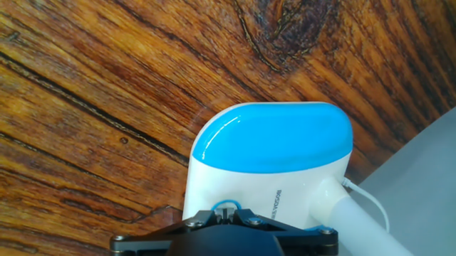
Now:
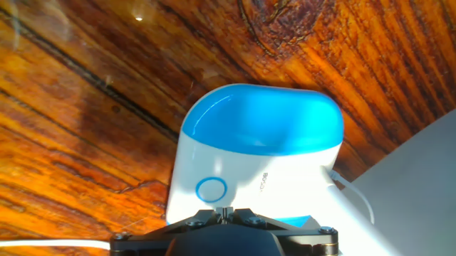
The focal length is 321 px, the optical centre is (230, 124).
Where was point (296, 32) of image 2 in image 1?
[300, 45]
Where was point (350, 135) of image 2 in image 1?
[357, 140]
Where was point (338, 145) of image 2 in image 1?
[349, 154]
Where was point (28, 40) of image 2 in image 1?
[30, 81]
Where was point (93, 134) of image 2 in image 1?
[102, 167]
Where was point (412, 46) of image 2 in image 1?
[415, 47]
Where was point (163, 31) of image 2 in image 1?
[167, 58]
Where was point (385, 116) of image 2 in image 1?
[391, 118]
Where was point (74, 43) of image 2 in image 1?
[77, 80]
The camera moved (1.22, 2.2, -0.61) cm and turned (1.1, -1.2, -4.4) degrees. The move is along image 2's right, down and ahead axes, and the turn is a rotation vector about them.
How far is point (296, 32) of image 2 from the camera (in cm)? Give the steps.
In image 1: (300, 45)
Lens distortion: small
With the camera's turn undone = (300, 45) rotated by (-1.1, 1.2, 4.4) degrees = (312, 57)
Shift in y = 57 − 32 = 25 px
Pixels from centre = 57 − 124 = -67 px
Depth = (focal length × move down − pixels from centre × move ahead) / shift = (321 × 2.2 − (-67) × (-0.61)) / 25 = (706.2 − 40.87) / 25 = 665.33 / 25 = 26.6 cm
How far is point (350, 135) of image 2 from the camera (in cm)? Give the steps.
In image 1: (357, 140)
Lens distortion: small
With the camera's turn undone = (357, 140) rotated by (-1.1, 1.2, 4.4) degrees = (363, 156)
Shift in y = 156 − 135 = 21 px
Pixels from centre = 156 − 124 = 32 px
Depth = (focal length × move down − pixels from centre × move ahead) / shift = (321 × 2.2 − 32 × (-0.61)) / 21 = (706.2 − (-19.52)) / 21 = 725.72 / 21 = 34.6 cm
